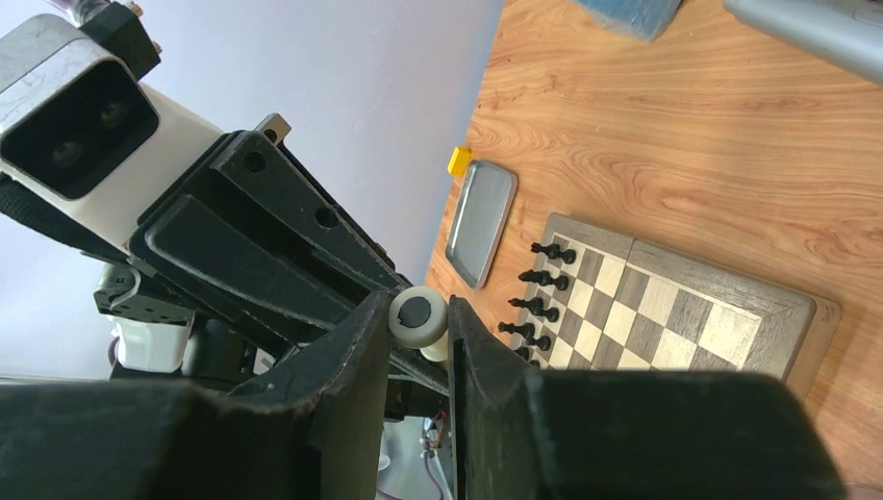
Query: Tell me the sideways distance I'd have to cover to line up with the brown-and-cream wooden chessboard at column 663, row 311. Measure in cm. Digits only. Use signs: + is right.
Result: +17.5
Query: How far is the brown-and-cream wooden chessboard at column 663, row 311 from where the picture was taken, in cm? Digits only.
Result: 33.3
